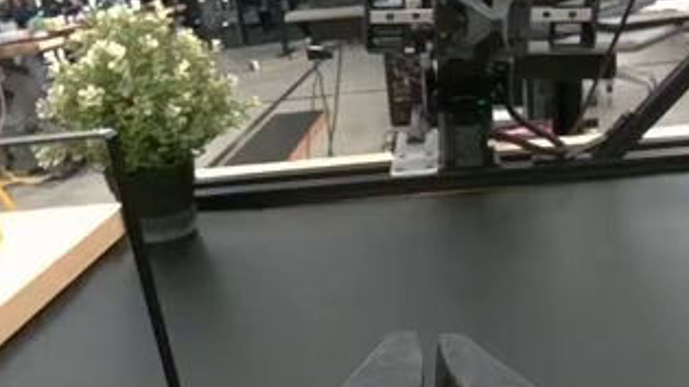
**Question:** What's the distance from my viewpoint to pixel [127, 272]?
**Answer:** Close to 63.3 centimeters.

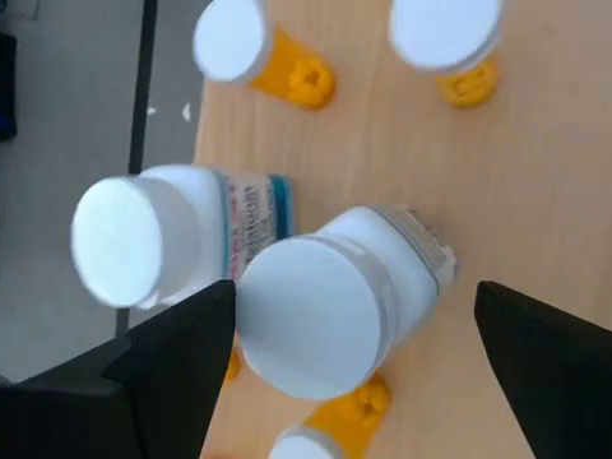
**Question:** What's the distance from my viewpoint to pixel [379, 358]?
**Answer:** Close to 9.1 centimeters.

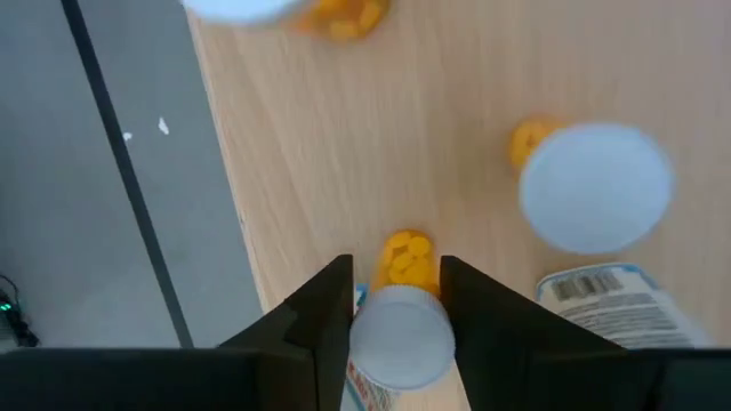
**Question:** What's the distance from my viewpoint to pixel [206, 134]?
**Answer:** Close to 123.7 centimeters.

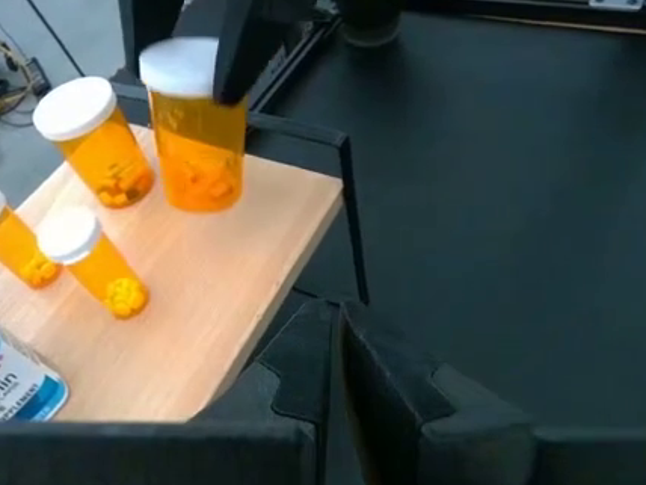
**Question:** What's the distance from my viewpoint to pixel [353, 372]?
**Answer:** Close to 8.9 centimeters.

